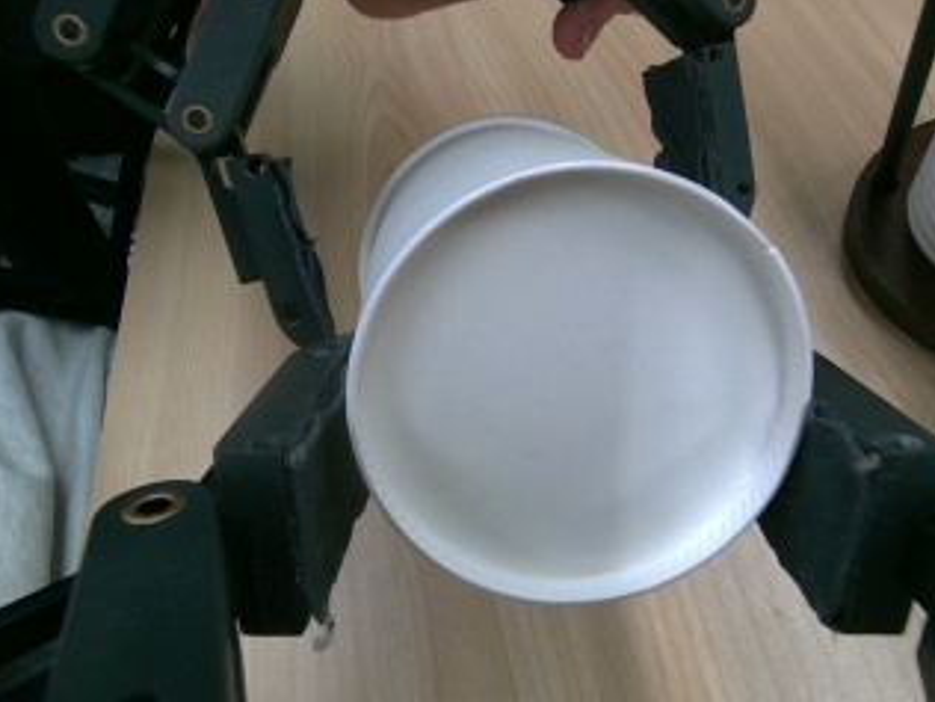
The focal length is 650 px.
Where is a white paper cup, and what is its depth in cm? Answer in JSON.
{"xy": [581, 353], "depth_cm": 7.3}
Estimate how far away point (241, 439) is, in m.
0.07
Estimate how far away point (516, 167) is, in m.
0.07
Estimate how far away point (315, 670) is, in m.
0.18
